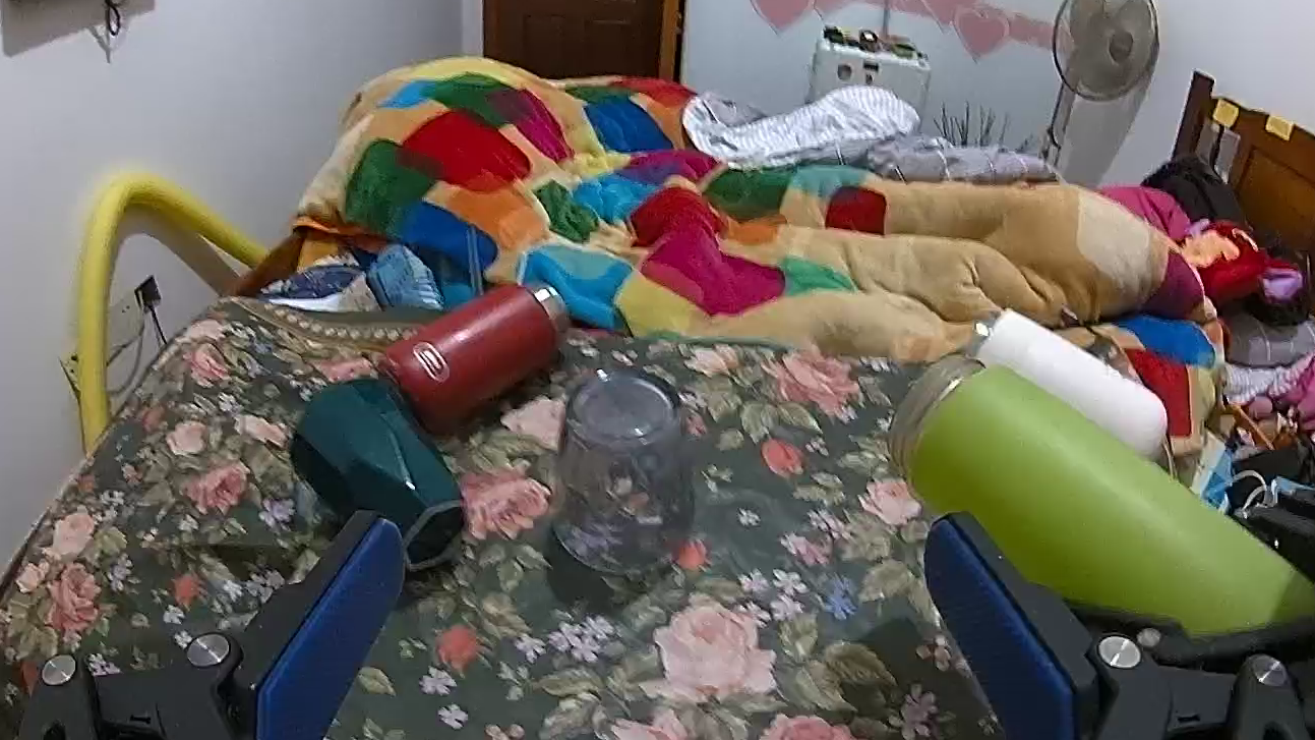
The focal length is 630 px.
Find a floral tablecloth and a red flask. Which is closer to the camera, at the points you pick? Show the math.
Floral tablecloth: pixel (713, 703), depth: about 24.2 cm
Red flask: pixel (472, 364), depth: about 35.5 cm
Compare the depths: 24.2 < 35.5
Closer to the camera: floral tablecloth
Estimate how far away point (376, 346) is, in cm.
59.5
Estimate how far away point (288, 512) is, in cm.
34.5
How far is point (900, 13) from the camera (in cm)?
183.9
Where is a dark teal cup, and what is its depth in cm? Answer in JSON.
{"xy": [378, 469], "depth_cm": 26.8}
